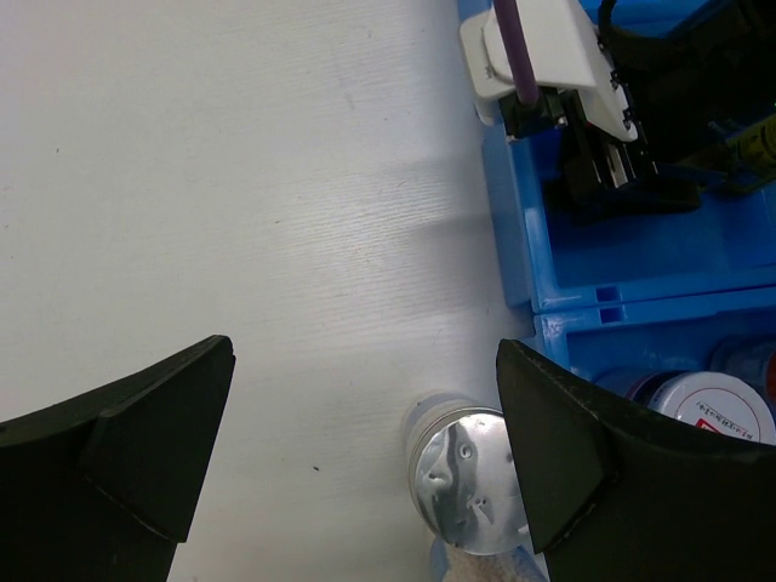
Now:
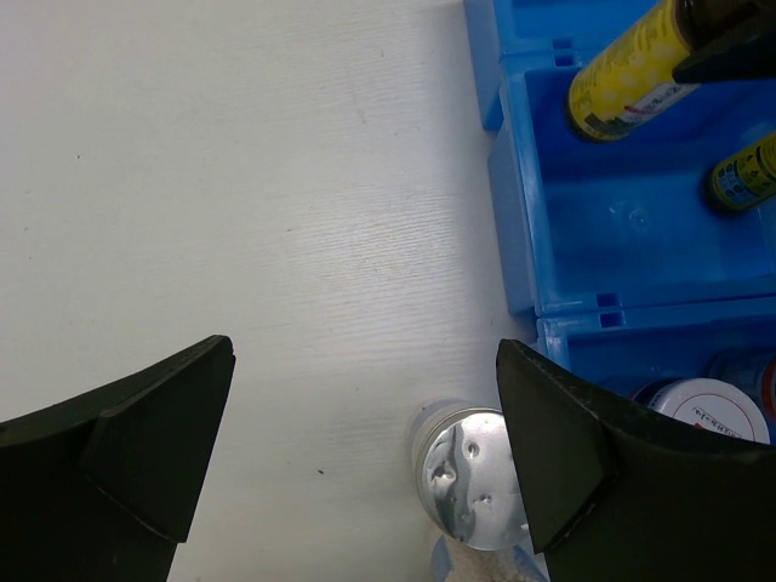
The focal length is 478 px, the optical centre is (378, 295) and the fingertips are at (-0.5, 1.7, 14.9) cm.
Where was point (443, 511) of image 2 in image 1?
[437, 514]
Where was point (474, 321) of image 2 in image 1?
[470, 312]
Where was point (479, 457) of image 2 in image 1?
[474, 460]
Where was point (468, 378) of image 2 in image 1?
[464, 370]
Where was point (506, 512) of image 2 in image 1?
[503, 515]
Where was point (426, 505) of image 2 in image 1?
[419, 506]
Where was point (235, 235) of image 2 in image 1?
[223, 228]
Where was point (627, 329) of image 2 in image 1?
[628, 324]
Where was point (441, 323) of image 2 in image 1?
[436, 314]
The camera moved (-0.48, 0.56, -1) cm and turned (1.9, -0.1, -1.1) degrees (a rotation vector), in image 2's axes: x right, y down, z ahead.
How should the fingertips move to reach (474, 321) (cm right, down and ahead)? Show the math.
Same point in image 1: (470, 312)
Lens distortion: small
With the camera's turn undone = (470, 312) rotated by (-1.9, 0.1, 1.1) degrees = (471, 330)
Disparity in y = 330 − 321 = 9 px, too small to triangulate
Depth by eye ≈ 35.7 cm
Right of the camera = (x − centre x) × depth / focal length = (474 − 378) × 35.7 / 478 = 7.2 cm
Down from the camera = (y − centre y) × depth / focal length = (321 − 295) × 35.7 / 478 = 1.9 cm
Offset = (right, down, depth) − fingertips = (7.2, 1.9, 35.7) − (-0.5, 1.7, 14.9) = (7.7, 0.2, 20.8) cm
If I closed now, would that point be between the fingertips? no
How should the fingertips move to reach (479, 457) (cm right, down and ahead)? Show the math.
Same point in image 1: (474, 460)
Lens distortion: small
With the camera's turn undone = (474, 460) rotated by (-1.9, 0.1, 1.1) degrees = (473, 480)
Disparity in y = 480 − 457 = 23 px
Pixels from centre = 480 − 295 = 185 px
Depth = (focal length × move down − pixels from centre × move ahead) / disparity = (478 × 0.56 − 185 × (-1)) / 23 = (267.68 − (-185)) / 23 = 452.68 / 23 = 19.7 cm
Right of the camera = (x − centre x) × depth / focal length = (479 − 378) × 19.7 / 478 = 4.2 cm
Down from the camera = (y − centre y) × depth / focal length = (457 − 295) × 19.7 / 478 = 6.7 cm
Offset = (right, down, depth) − fingertips = (4.2, 6.7, 19.7) − (-0.5, 1.7, 14.9) = (4.7, 5.0, 4.8) cm
If I closed now, would that point be between the fingertips? no
